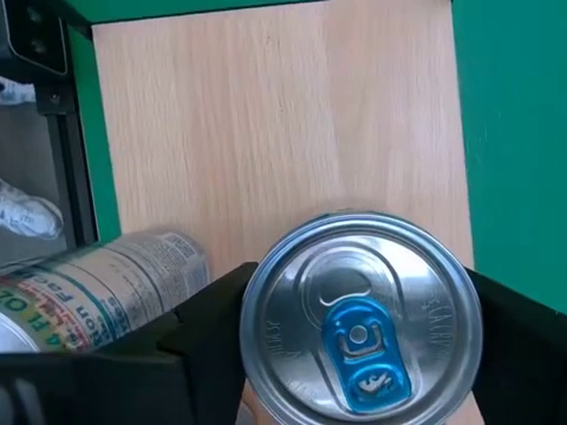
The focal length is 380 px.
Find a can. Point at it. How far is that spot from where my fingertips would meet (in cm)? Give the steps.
Where the fingertips would meet: pixel (352, 280), depth ≈ 10.9 cm
Can: pixel (363, 320), depth ≈ 8.1 cm
Forward = object depth - fingertip depth = 8.1 - 10.9 = -2.8 cm
Right of the fingertips ≈ 0.0 cm
Down from the fingertips ≈ 0.4 cm
Straight-line distance = √(forward² + right² + down²) = √((-2.8)² + 0.0² + 0.4²) = 2.8 cm
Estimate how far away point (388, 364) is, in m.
0.081
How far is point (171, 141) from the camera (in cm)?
20.6
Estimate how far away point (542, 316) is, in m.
0.072
